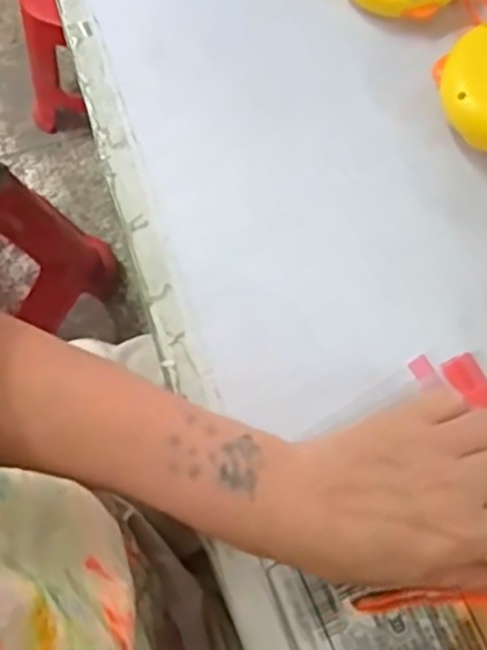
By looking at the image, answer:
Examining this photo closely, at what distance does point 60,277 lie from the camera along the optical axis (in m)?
0.98

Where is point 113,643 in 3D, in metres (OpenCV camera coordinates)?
(-0.047, 0.115, 0.280)

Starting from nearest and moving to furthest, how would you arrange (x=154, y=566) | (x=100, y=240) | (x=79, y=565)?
1. (x=79, y=565)
2. (x=154, y=566)
3. (x=100, y=240)

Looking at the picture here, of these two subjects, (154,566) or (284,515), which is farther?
(154,566)

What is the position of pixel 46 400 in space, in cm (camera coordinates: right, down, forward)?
(-8.7, 3.3, 33.1)

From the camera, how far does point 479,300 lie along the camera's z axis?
42.1 centimetres

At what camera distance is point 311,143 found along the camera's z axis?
0.43m

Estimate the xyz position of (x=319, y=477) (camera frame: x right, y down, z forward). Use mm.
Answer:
(35, 70, 355)

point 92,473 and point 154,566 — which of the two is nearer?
point 92,473

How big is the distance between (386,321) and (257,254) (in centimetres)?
8.1

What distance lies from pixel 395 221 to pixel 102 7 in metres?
0.22

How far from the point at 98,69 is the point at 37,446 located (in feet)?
0.77

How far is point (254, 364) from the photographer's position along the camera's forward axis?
0.41 metres

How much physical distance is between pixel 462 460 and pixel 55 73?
873 millimetres

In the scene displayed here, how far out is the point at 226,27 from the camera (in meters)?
0.45

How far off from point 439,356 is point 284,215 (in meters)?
0.12

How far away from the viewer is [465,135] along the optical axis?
42.8cm

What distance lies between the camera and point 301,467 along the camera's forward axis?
357 millimetres

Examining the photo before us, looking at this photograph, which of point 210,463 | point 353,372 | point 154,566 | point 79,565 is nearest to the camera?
point 79,565

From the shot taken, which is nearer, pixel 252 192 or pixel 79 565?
pixel 79 565

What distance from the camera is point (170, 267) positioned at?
0.42 meters

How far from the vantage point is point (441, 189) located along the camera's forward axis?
1.406ft

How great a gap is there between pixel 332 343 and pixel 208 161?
12.9 cm
